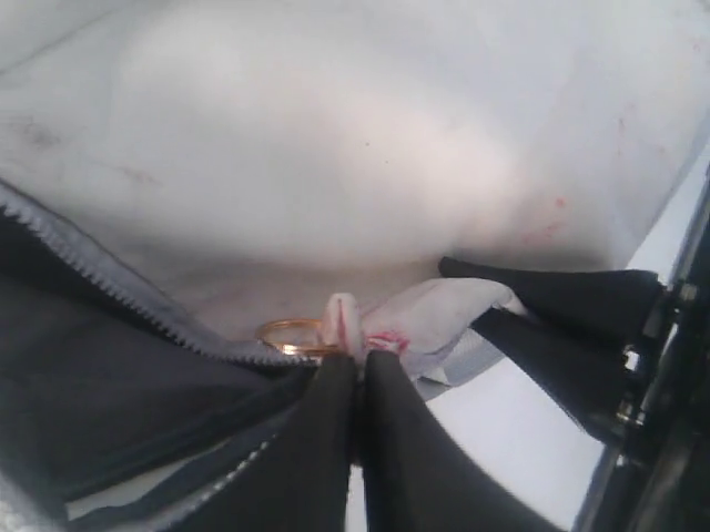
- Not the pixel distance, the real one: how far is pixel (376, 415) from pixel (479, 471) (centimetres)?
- 2.2 centimeters.
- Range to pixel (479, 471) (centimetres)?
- 7.5 centimeters.
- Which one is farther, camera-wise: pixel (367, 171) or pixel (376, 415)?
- Pixel (367, 171).
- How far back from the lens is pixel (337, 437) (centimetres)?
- 8.3 centimeters.
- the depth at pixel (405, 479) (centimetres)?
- 7.1 centimeters.
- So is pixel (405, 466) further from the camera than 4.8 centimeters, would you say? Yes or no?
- Yes.
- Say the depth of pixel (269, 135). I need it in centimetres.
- 22.3 centimeters.
